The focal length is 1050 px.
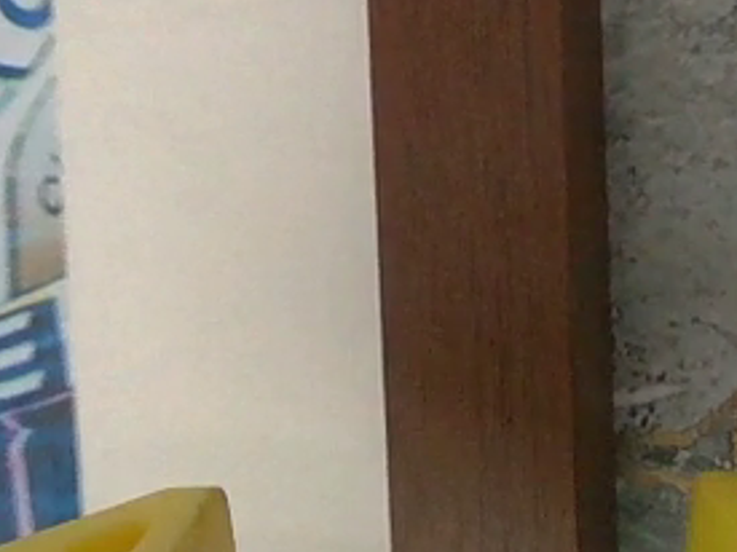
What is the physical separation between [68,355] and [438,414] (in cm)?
5.8

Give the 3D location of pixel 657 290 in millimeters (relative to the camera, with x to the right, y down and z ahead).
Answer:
(32, 2, 114)

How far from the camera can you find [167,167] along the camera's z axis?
0.433 feet

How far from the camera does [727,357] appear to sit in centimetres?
11.2

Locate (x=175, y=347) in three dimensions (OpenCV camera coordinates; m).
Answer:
(-0.024, 0.009, 0.136)

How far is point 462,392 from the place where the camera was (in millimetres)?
105

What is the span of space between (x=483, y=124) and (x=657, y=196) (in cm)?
2.5

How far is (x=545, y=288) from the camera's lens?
9.9 cm

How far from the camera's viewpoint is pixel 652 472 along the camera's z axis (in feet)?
0.388

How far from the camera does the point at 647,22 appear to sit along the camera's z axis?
10.9 centimetres

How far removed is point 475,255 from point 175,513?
3.5 centimetres

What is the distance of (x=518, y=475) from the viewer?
0.105 metres

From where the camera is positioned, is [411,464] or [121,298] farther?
[121,298]

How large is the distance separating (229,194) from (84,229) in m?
0.022

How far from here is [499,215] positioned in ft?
0.326

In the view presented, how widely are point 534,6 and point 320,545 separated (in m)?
0.072

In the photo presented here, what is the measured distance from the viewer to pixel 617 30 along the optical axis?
0.363ft

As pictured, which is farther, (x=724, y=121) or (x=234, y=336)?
(x=234, y=336)

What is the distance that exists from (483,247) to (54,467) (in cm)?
7.4

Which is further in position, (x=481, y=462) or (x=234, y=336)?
(x=234, y=336)

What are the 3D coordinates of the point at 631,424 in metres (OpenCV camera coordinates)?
(0.030, 0.016, 0.118)
